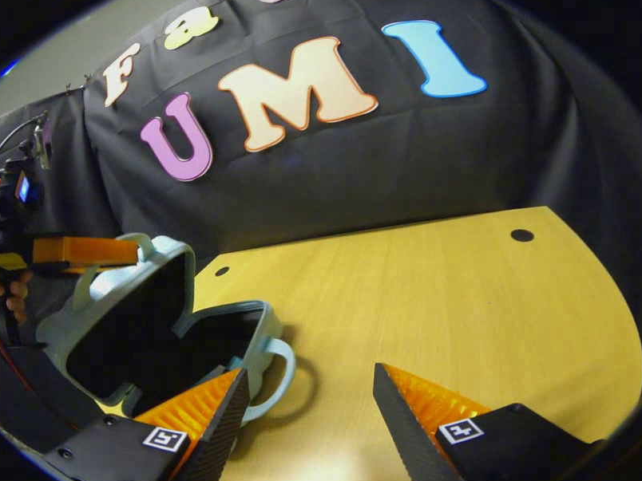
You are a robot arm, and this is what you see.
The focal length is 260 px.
**depth of the table seen at (435, 304)
No need to be exact.**
39 centimeters

**How far is it from the spot at (235, 121) over to the table seen at (435, 304)? No need to be exact.**
70 centimeters

**From the spot at (187, 414), how far is the spot at (299, 305)? No need to be exact.**
43 centimeters

**The spot at (489, 321) is how far from the spot at (259, 365)? No need to be exact.**
36 centimeters

**Taking the spot at (489, 321) as the closer one, how much farther is the spot at (370, 253)? No need to be exact.**
29 centimeters

**What's farther from the viewpoint: the spot at (299, 305) or the spot at (406, 401)?**
the spot at (299, 305)

**I need to know: is the spot at (235, 121) nearer the camera than the spot at (259, 365) is? Answer yes or no.**
no

**the depth at the spot at (187, 414)? No need to be exact.**
8 centimeters

